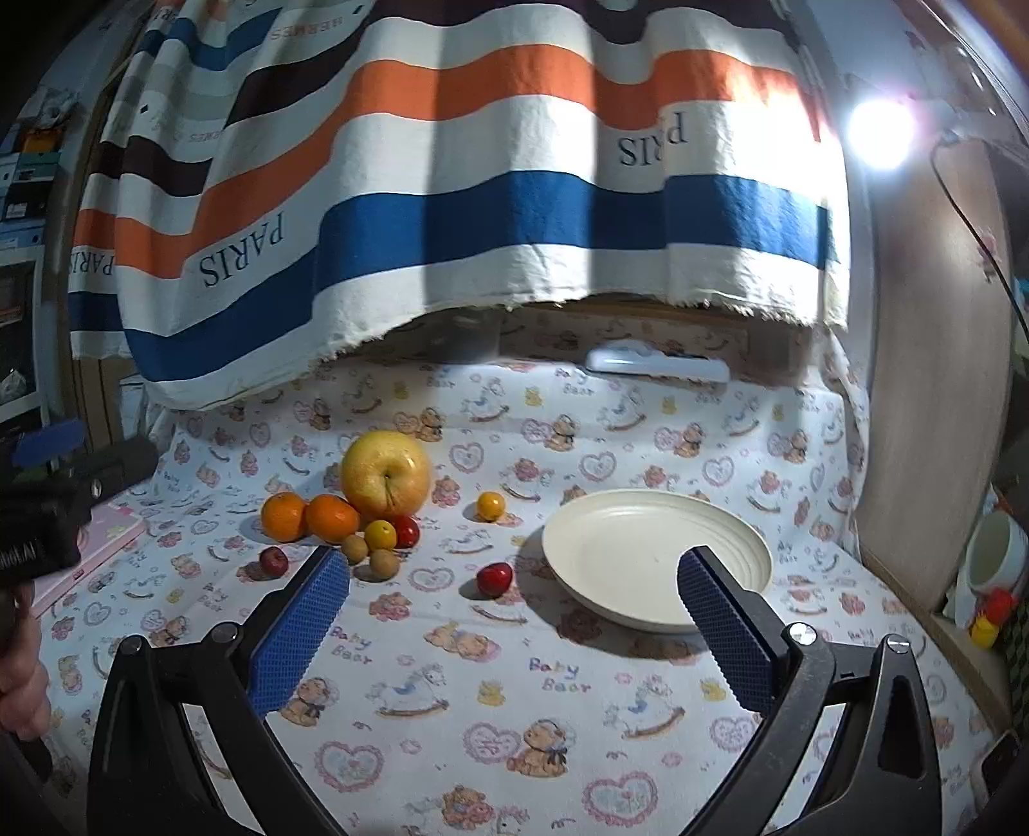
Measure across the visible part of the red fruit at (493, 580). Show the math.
Physical size ≈ 2.8 cm
Endpoints: (476, 588), (513, 573)
Apparent size = √((513 − 476)² + (588 − 573)²) = 40 px
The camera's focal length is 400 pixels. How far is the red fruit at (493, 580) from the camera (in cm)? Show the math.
Distance from the camera = focal length × physical size / apparent size = 400 × 2.8 / 40 = 28.0 cm
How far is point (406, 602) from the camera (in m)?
0.260
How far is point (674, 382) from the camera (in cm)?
35.3
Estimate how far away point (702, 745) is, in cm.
14.2
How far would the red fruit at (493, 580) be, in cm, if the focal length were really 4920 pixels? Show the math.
Distance from the camera = focal length × physical size / apparent size = 4920 × 2.8 / 40 = 344.4 cm
